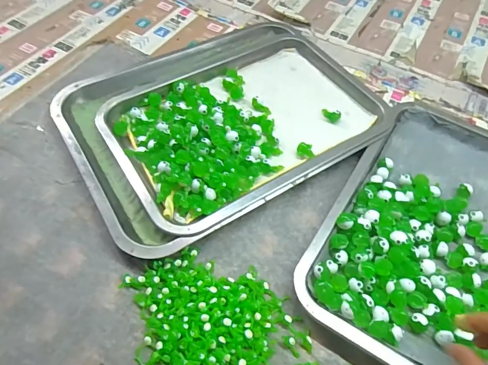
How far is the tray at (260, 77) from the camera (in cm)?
45.0
